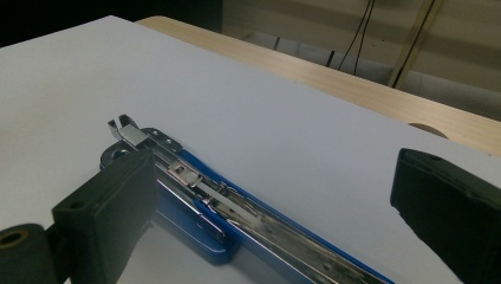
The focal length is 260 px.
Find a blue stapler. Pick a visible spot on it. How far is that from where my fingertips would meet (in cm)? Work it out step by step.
Where the fingertips would meet: at (270, 156), depth ~ 11.2 cm
Blue stapler: at (220, 219), depth ~ 14.7 cm
Ahead = object depth - fingertip depth = 14.7 - 11.2 = 3.5 cm
Right of the fingertips ~ -2.6 cm
Down from the fingertips ~ 3.8 cm
Total distance = sqrt(ahead**2 + right**2 + down**2) = sqrt(3.5**2 + (-2.6)**2 + 3.8**2) = 5.8 cm
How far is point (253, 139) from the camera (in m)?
0.241
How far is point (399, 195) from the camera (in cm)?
8.7
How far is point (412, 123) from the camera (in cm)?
29.2
